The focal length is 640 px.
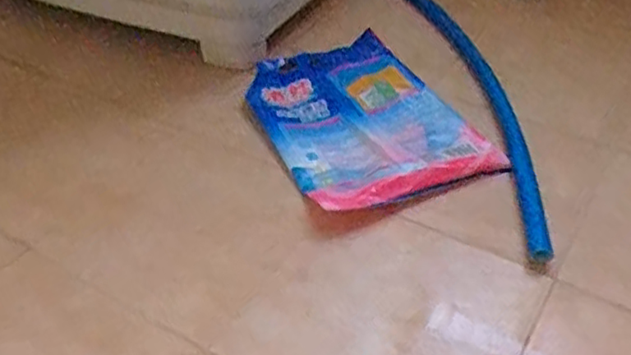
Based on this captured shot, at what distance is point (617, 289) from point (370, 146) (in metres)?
0.391

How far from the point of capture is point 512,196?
2.888 ft

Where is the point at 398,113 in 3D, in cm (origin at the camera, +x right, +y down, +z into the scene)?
(13.3, -10.2, 102.7)

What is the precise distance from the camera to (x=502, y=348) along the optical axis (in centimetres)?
70.5

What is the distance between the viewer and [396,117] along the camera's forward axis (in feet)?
3.356

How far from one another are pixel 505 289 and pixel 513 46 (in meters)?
0.644

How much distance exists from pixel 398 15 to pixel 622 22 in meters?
0.440

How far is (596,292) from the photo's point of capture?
2.479 ft

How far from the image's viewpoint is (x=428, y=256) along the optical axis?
0.795m

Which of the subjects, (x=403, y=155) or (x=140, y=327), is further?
(x=403, y=155)

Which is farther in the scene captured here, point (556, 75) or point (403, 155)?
point (556, 75)

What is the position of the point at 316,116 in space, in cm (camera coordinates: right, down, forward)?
(0.2, -9.9, 103.1)

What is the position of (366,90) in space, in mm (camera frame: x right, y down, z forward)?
(87, -146, 1076)

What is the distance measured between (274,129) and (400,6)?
516mm

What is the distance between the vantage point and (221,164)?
0.954m

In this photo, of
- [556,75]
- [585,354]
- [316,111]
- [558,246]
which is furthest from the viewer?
[556,75]

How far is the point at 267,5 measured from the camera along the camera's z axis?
109.9 centimetres

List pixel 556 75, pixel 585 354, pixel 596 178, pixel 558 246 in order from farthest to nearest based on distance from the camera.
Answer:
1. pixel 556 75
2. pixel 596 178
3. pixel 558 246
4. pixel 585 354

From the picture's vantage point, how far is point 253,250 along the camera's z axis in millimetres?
817

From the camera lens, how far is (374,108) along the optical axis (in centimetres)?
104.4

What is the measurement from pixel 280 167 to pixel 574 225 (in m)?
0.415

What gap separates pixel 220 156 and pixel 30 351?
0.403 m

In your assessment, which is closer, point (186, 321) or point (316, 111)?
point (186, 321)
